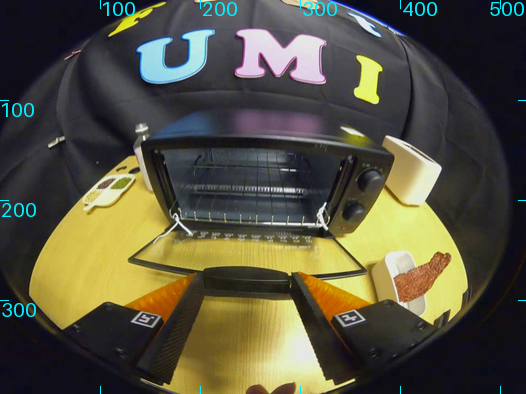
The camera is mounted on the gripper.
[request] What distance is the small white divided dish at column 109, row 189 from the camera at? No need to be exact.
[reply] 14 inches
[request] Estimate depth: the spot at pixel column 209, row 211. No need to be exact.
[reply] 12 inches
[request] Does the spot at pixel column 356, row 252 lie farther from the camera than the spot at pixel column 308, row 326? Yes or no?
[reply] Yes
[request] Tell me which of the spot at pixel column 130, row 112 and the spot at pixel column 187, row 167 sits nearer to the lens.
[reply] The spot at pixel column 187, row 167
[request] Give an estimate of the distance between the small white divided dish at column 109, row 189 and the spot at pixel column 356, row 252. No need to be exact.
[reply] 24 inches
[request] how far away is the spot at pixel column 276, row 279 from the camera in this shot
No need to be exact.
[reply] 5 inches
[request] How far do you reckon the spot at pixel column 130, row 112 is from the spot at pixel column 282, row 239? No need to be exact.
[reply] 32 inches
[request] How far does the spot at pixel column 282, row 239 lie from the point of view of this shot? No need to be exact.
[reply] 12 inches
